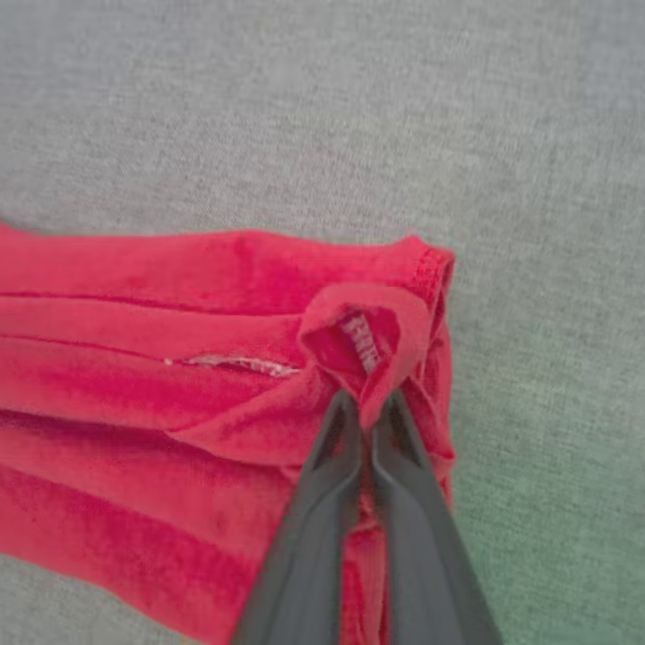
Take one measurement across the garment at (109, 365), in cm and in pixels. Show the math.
Real span ≈ 10.4 cm
Opposite edges: (80, 578), (127, 238)
Span in the image = sqrt((127 - 80)^2 + (578 - 238)^2) = 343 px
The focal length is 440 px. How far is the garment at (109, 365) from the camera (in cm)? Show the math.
Depth = focal length * real span / span in the image = 440 * 10.4 / 343 = 13.3 cm
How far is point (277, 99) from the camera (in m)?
0.16
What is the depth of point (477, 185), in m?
0.14
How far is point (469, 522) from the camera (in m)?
0.12
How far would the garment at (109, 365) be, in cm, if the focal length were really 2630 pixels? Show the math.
Depth = focal length * real span / span in the image = 2630 * 10.4 / 343 = 79.7 cm
